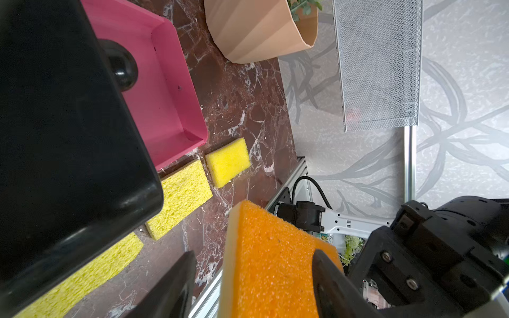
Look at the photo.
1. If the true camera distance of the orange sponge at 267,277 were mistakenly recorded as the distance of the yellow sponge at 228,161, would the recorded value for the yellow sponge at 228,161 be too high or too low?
too low
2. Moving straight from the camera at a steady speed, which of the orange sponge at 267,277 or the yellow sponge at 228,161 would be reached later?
the yellow sponge
